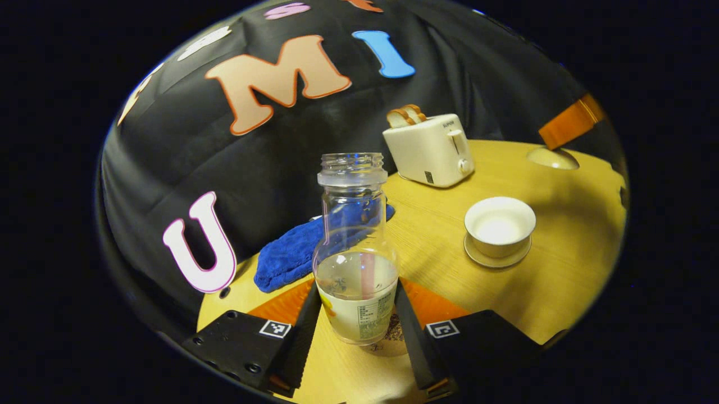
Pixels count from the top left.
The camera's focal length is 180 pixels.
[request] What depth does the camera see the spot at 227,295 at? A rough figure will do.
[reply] 31 cm
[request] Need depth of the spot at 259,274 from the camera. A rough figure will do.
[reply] 28 cm
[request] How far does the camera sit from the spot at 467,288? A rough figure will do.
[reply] 15 cm
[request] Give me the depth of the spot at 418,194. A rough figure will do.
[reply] 39 cm
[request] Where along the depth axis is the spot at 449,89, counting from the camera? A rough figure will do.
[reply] 52 cm
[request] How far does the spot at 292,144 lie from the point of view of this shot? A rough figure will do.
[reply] 41 cm
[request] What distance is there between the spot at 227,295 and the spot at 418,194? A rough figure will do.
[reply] 56 cm
